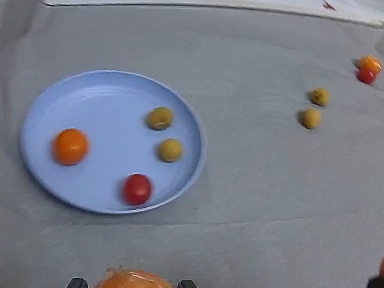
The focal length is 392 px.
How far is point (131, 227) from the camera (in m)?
0.39
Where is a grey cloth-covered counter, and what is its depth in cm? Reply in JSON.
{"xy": [250, 43], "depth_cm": 56.7}
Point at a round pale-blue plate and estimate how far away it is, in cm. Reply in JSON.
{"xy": [92, 95], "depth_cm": 46.3}
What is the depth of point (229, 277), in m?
0.38
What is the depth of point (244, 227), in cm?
40.7
